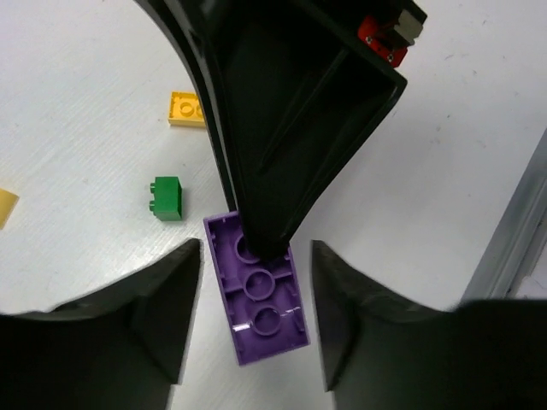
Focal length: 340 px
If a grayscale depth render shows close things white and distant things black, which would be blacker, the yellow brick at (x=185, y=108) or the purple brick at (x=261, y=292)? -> the yellow brick
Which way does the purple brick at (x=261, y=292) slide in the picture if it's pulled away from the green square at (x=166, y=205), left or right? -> right
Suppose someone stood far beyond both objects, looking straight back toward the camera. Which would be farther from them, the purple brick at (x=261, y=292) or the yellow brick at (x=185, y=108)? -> the purple brick
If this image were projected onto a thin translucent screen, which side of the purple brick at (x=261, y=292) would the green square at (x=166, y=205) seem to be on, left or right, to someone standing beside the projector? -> left
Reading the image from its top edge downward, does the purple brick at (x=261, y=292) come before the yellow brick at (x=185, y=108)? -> no
